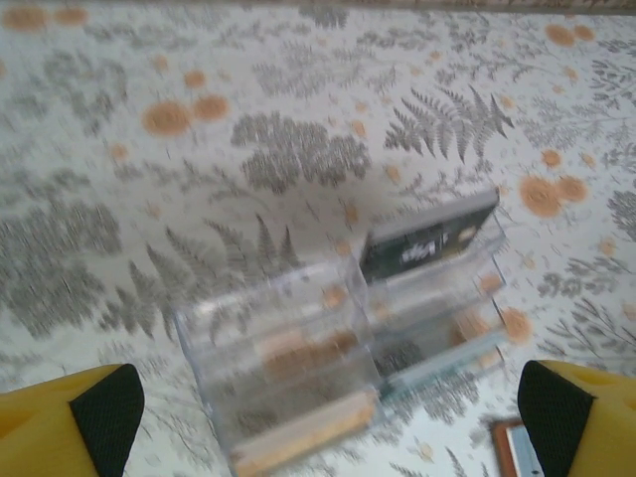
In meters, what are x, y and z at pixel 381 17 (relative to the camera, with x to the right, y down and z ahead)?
(0.071, -0.264, 0.458)

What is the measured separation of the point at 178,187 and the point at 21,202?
0.387 feet

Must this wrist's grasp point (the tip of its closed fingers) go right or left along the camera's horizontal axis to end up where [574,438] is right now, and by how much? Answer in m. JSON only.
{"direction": "right", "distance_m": 0.047}

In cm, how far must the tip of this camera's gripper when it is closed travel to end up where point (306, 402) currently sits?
19.8

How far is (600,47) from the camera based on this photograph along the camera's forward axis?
1.654ft

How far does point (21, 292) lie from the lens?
0.273m

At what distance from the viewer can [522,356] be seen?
31.3 cm

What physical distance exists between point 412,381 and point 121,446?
7.32 inches

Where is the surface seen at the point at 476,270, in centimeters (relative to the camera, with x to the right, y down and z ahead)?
(13.6, 2.8, 33.8)

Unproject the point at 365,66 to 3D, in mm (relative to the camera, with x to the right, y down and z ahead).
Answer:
(48, -188, 419)

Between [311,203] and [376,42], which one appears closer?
[311,203]

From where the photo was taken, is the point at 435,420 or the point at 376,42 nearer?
the point at 435,420

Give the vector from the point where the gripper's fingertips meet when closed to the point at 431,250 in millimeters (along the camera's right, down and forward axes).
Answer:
(66, -27, 143)

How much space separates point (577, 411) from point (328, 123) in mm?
341

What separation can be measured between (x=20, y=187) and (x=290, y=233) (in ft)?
0.714

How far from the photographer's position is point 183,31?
15.70 inches

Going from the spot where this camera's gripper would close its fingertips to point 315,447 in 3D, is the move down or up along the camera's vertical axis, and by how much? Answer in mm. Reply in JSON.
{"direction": "down", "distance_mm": 108}

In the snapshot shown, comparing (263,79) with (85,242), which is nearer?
(85,242)

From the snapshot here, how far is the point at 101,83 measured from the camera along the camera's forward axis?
35.7cm

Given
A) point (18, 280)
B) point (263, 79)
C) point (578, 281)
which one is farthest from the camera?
point (263, 79)

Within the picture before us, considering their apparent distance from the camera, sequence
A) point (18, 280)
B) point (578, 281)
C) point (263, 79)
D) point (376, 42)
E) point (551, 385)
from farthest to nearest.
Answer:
point (376, 42)
point (263, 79)
point (578, 281)
point (18, 280)
point (551, 385)

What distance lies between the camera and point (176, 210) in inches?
12.49

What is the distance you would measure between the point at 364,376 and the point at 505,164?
260mm

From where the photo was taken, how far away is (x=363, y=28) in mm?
445

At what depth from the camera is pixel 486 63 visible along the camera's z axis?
45.5 centimetres

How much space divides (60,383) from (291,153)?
0.299m

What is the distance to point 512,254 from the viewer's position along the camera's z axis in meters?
0.351
